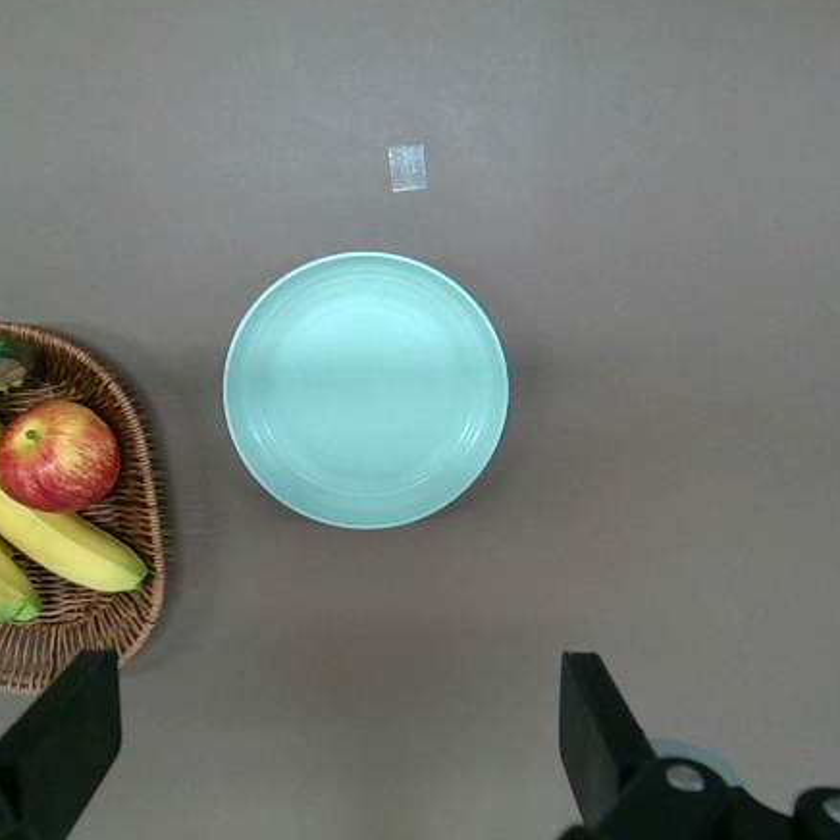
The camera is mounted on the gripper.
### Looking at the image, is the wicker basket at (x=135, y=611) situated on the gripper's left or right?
left

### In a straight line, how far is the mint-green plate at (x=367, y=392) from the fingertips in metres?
0.380

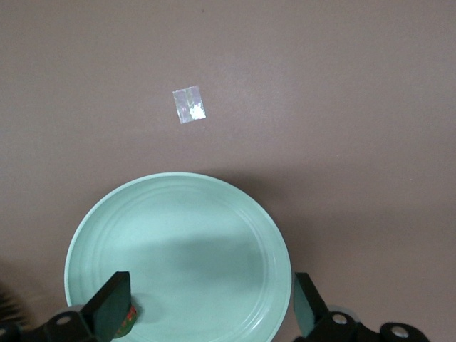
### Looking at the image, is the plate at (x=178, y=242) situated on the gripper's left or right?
left

